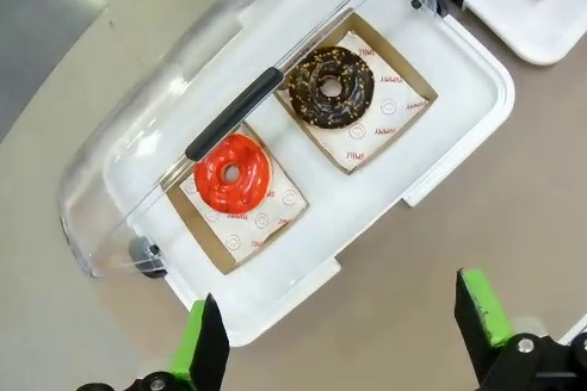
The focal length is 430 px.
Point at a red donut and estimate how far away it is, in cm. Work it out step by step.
Position in the image: (233, 175)
Opposite edges: (206, 203), (264, 151)
Apparent size = sqrt((264 - 206)**2 + (203 - 151)**2) = 78 px
True size ~ 8.9 cm
Depth = focal length * true size / apparent size = 430 * 8.9 / 78 = 49.1 cm
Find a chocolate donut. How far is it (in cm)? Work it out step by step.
Position in the image: (331, 62)
Opposite edges: (300, 116), (363, 61)
Apparent size = sqrt((363 - 300)**2 + (116 - 61)**2) = 84 px
True size ~ 9.2 cm
Depth = focal length * true size / apparent size = 430 * 9.2 / 84 = 47.1 cm
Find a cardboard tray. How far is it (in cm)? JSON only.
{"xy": [354, 23], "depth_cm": 47.3}
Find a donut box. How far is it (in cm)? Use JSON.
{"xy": [402, 94], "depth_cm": 46.5}
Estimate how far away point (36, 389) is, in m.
1.66
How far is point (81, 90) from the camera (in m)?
1.67
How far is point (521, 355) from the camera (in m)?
0.08
